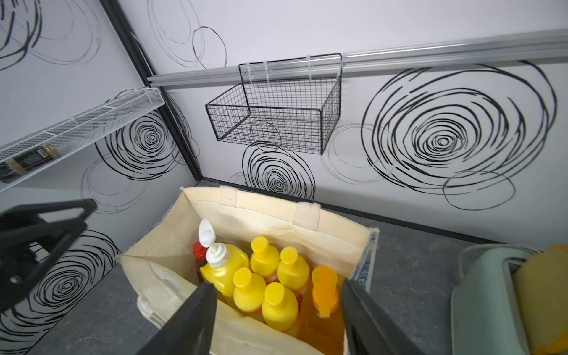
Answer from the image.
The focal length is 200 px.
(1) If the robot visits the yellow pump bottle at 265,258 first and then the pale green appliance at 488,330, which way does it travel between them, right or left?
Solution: right
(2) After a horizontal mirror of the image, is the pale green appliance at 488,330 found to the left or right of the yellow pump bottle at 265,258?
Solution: left
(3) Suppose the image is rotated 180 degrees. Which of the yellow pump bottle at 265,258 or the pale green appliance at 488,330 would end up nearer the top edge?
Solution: the pale green appliance
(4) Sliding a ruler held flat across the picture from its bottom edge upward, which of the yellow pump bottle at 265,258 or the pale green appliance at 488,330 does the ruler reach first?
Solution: the pale green appliance
